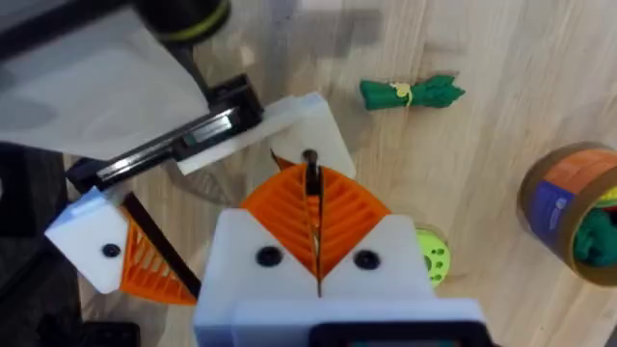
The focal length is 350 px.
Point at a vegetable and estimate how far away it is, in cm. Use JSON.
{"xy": [410, 93], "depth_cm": 35.5}
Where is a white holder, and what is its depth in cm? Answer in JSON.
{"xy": [288, 125], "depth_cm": 19.0}
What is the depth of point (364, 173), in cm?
40.8
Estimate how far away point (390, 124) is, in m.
0.389
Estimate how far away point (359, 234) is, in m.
0.144
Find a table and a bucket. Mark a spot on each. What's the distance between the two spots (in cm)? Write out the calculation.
Table: pixel (463, 39), depth ≈ 36.1 cm
Bucket: pixel (570, 208), depth ≈ 35.1 cm
Gap across the image ≈ 20.1 cm
Depth gap = 36.1 - 35.1 = 1.0 cm
Straight-line distance = sqrt(gap across the image^2 + depth gap^2) = sqrt(20.1^2 + 1.0^2) = 20.1 cm
